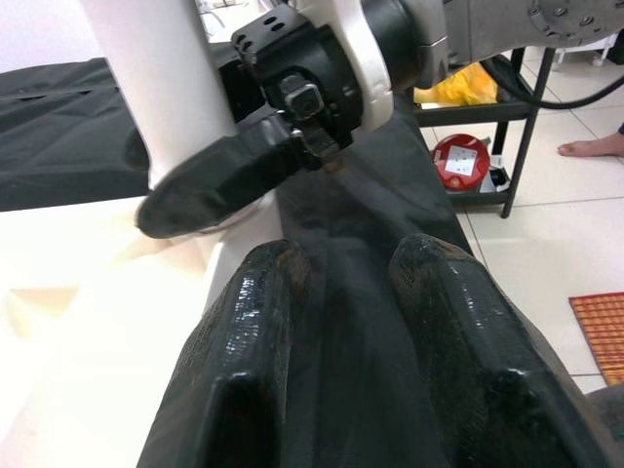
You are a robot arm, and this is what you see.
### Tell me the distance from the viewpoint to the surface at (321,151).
Estimated at 152 mm.

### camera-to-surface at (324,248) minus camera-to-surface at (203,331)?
That's about 143 mm.

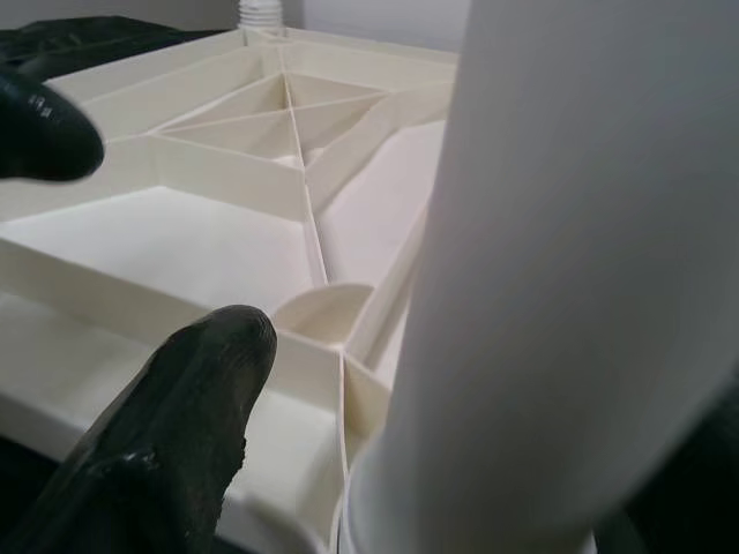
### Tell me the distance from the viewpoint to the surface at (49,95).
Estimated at 95 mm.

